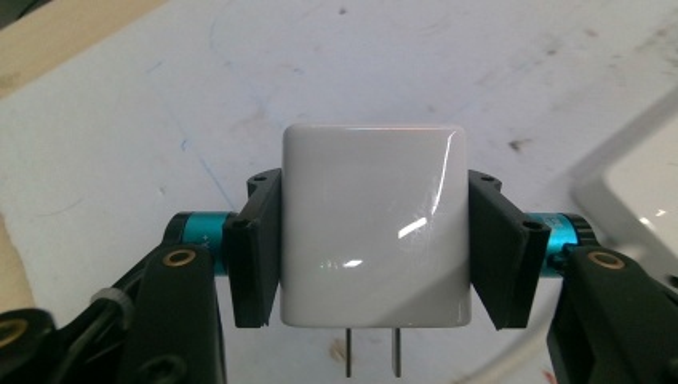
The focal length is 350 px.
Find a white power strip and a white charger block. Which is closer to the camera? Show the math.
White power strip: at (627, 180), depth ≈ 18.2 cm
White charger block: at (374, 180), depth ≈ 9.2 cm
Compare the depths: 9.2 < 18.2
Answer: white charger block
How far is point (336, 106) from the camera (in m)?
0.24
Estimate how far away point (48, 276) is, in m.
0.22
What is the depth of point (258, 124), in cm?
23.8
